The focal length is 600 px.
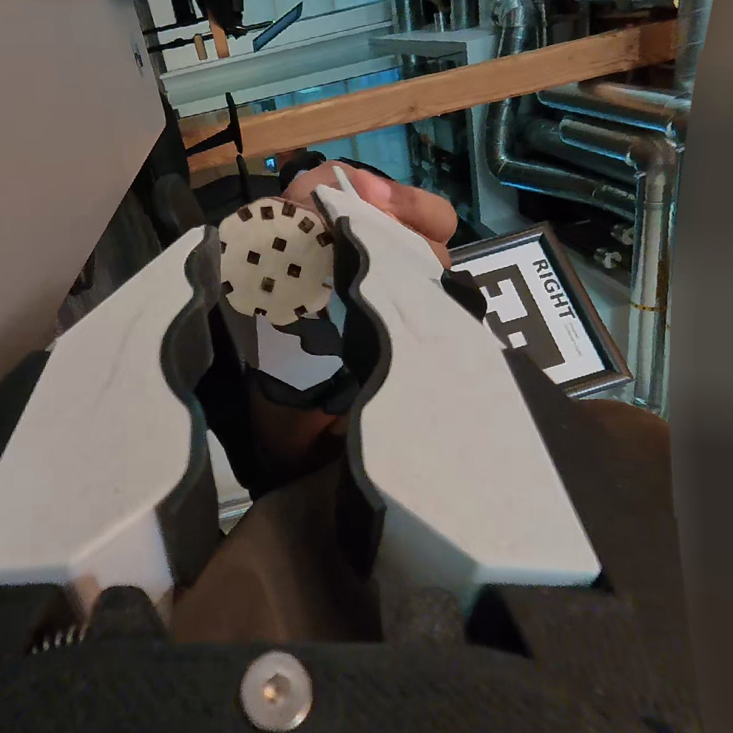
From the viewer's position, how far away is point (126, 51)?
387 mm

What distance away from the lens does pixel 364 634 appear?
0.234 meters

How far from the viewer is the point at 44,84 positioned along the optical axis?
0.652ft

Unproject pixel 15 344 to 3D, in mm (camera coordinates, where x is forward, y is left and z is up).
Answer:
(143, 91, 6)

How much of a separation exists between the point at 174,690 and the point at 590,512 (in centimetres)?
4.9

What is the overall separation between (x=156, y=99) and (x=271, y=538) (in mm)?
412

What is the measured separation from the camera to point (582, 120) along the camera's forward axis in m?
3.223

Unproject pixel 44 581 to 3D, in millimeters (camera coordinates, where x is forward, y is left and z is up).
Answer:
(62, 34, -22)

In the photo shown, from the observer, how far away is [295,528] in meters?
0.275

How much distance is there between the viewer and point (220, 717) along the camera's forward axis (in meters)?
0.052

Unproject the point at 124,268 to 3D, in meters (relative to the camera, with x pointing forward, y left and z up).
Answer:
(0.426, 0.186, 0.076)

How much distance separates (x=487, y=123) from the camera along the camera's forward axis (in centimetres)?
419.2

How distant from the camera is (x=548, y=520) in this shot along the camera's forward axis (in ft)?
0.246

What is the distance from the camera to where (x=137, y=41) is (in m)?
0.443
